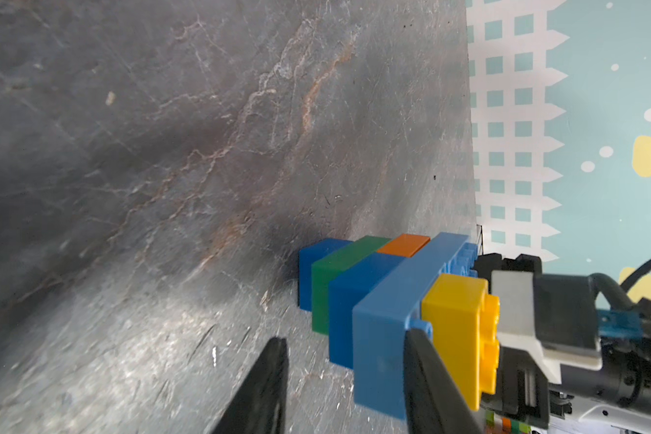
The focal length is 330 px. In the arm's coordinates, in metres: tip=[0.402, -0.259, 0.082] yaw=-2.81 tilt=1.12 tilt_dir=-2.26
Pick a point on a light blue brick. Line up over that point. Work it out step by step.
Light blue brick: pixel (380, 344)
Where the gripper would land: (196, 312)
Offset right in the image ≈ 0.008 m
Offset up in the image ≈ 0.002 m
Image right, in the arm's axes = (cos(yaw), sin(yaw)) = (cos(-2.81), sin(-2.81)) = (-0.946, -0.326)
Image up, in the arm's axes = (-sin(yaw), cos(yaw)) = (0.326, -0.946)
Move = offset right · image right + offset up · image up = 0.008 · (-0.946, -0.326) + 0.002 · (0.326, -0.946) = (-0.007, -0.005) m
New position = tip + move = (0.402, -0.259) + (-0.007, -0.005) = (0.395, -0.264) m
Distance to move = √((-0.007)² + (-0.005)²) = 0.009 m
Already lined up (within 0.02 m)? 0.009 < 0.02, so yes
